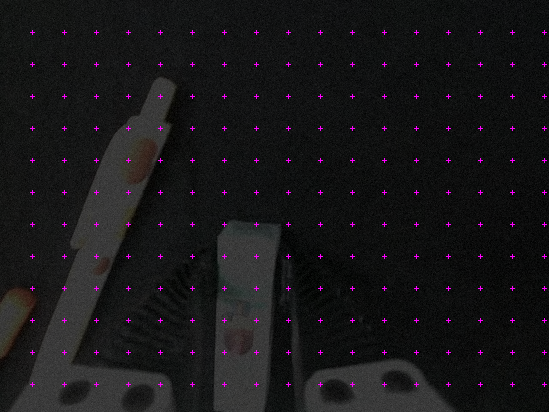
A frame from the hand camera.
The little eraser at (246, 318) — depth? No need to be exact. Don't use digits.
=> twelve centimetres
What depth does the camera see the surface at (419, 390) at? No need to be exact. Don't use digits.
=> eight centimetres
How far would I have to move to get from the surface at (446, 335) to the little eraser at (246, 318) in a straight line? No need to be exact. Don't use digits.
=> seven centimetres
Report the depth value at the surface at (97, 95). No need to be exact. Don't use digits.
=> twelve centimetres
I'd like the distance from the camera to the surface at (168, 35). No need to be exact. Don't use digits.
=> twelve centimetres
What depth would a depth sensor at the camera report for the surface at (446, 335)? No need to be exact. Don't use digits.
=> fourteen centimetres
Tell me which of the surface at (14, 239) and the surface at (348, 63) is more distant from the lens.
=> the surface at (14, 239)
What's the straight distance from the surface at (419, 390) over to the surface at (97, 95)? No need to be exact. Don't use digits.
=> twelve centimetres
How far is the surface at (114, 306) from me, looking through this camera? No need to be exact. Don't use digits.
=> fifteen centimetres
